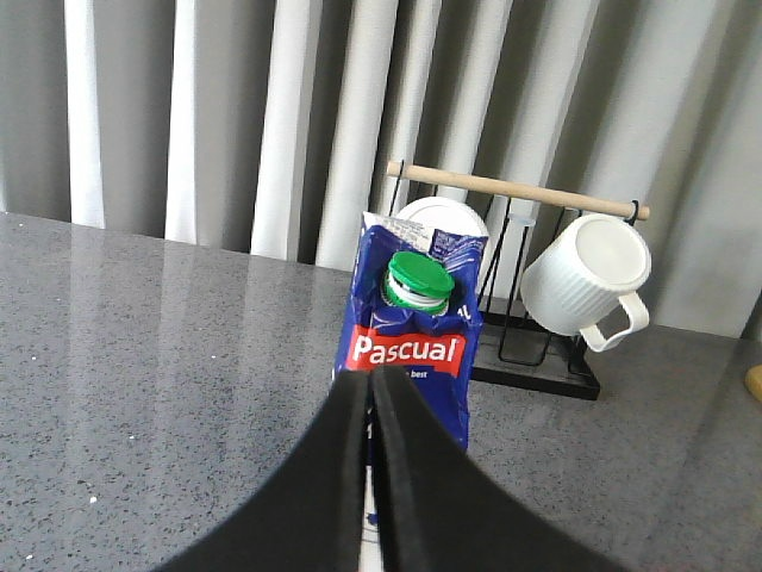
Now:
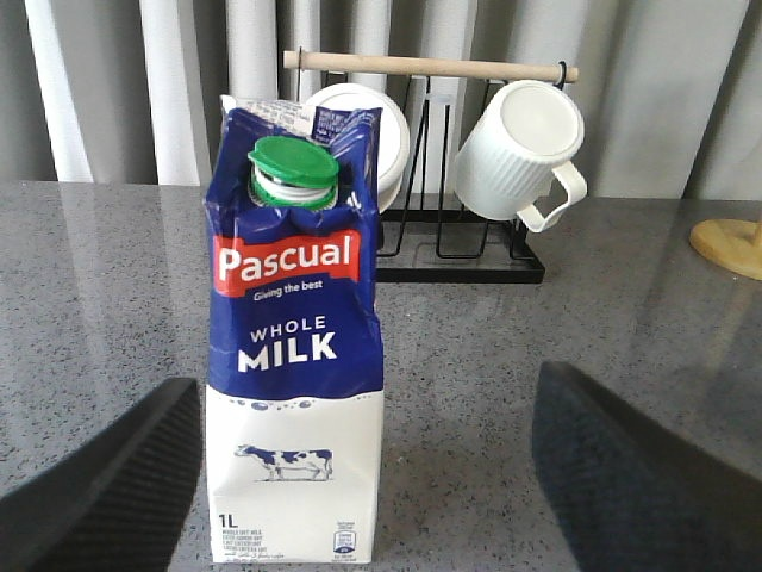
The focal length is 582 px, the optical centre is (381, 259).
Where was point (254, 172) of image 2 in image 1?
[387, 277]
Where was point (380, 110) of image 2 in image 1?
[484, 237]
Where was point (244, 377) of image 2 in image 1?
hidden
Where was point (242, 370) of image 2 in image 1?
hidden
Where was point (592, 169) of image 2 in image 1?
[654, 297]
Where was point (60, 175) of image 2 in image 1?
[168, 234]
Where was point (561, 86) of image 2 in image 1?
[632, 222]
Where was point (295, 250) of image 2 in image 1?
[412, 344]
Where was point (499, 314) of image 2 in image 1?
[553, 424]
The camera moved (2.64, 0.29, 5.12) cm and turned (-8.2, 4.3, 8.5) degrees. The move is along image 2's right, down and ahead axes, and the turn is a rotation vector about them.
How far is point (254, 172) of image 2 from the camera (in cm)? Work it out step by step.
In image 1: (387, 277)
Lens distortion: small
Corrected for the turn = (387, 277) rotated by (8.2, -4.3, -8.5) degrees = (340, 196)
Parallax in x = 340 - 254 = 86 px
Pixels from centre = 340 - 381 = -41 px
Depth = (focal length * move right - pixels from centre * move ahead) / parallax = (582 * 2.64 - (-41) * 5.12) / 86 = (1536.48 - (-209.92)) / 86 = 1746.4 / 86 = 20.3 cm
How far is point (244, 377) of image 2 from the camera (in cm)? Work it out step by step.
In image 1: hidden, so can't triangulate
Depth by eye ~ 20.8 cm
